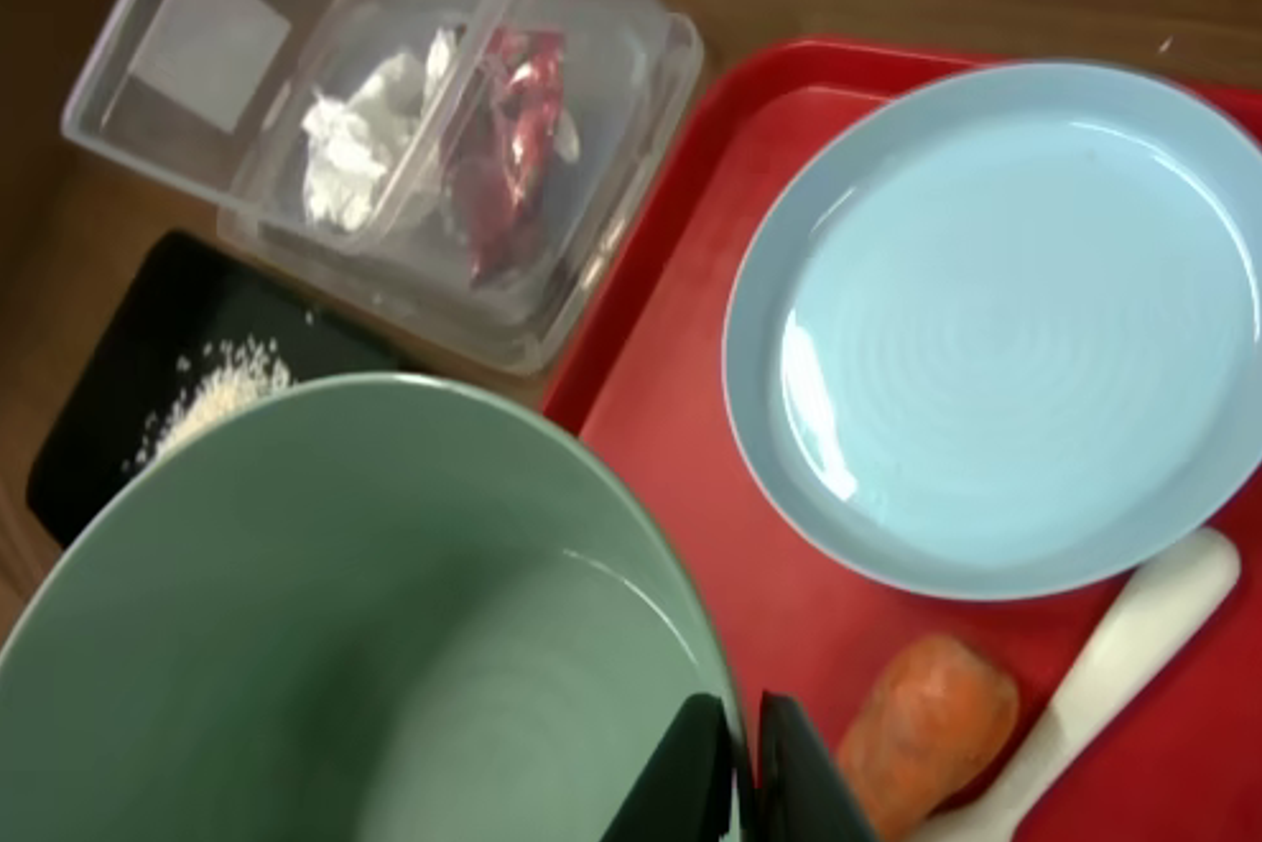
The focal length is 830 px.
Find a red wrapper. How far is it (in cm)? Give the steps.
Pixel: (500, 149)
Edges: (473, 282), (522, 31)
Apparent span = sqrt((522 - 473)**2 + (282 - 31)**2) = 256 px
True span ~ 10.7 cm
Distance from the camera = focal length * true span / apparent span = 830 * 10.7 / 256 = 34.7 cm
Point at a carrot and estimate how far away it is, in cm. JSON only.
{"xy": [926, 738], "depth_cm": 22.1}
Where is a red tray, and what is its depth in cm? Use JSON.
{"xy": [1219, 797], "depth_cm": 22.0}
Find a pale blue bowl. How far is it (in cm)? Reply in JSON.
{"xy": [1021, 320], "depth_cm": 27.7}
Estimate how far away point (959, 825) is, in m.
0.237
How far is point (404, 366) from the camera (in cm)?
40.8
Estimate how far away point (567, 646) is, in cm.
14.2
